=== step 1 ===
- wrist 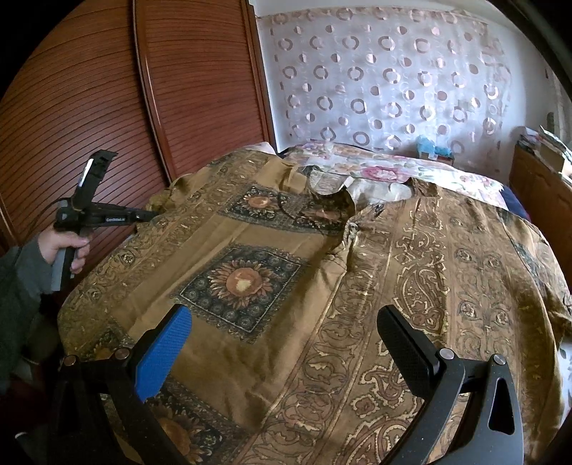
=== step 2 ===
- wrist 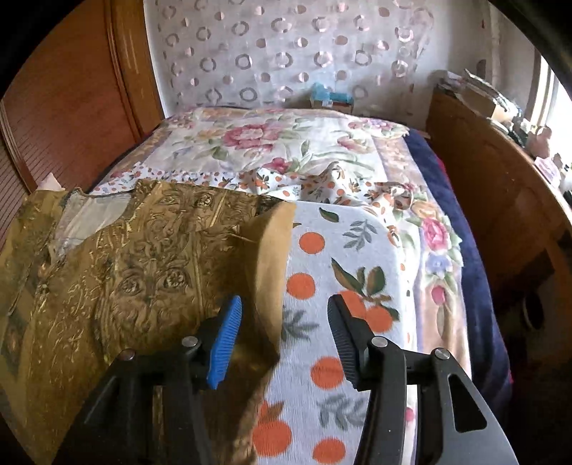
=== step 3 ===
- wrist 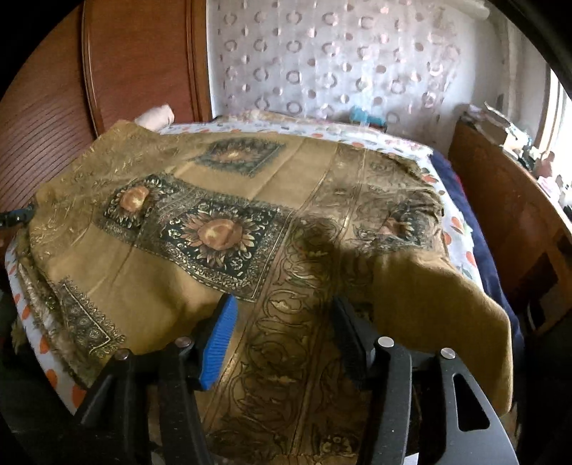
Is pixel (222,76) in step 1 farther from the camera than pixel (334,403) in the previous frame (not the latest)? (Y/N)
Y.
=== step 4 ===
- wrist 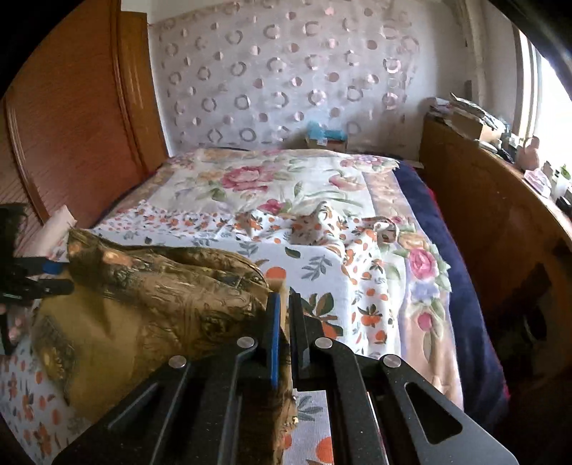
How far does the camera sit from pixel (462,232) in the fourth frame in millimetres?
Roughly 1064mm.
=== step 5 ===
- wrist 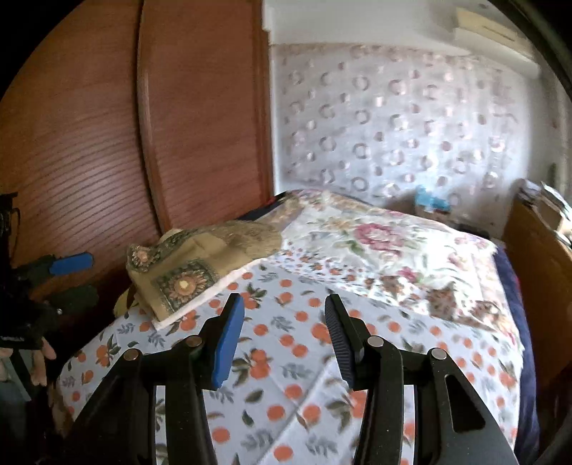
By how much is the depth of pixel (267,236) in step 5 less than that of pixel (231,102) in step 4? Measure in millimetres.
1138mm.
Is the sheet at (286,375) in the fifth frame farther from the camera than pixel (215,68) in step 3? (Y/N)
N.
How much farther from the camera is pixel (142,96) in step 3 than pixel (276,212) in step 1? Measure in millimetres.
379mm.
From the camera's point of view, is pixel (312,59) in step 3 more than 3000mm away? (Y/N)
N.
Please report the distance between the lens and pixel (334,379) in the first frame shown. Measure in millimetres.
Roughly 137mm.
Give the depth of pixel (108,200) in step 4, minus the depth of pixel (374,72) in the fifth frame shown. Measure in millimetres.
-453mm.
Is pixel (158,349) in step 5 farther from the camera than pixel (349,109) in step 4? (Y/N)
N.
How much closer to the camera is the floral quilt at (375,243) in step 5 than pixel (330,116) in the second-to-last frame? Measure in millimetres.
674mm.
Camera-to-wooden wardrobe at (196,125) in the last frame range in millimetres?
Roughly 760mm.
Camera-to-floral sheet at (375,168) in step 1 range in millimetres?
Roughly 1050mm.
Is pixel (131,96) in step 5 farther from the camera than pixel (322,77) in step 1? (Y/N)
N.
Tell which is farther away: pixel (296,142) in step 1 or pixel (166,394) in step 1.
Pixel (296,142) in step 1.
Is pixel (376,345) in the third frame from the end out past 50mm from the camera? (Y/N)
Y.
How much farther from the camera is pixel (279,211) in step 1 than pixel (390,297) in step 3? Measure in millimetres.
212mm.
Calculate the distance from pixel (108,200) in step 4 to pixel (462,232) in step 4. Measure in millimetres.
Roughly 2021mm.
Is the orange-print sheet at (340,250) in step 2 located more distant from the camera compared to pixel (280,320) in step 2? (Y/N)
Y.
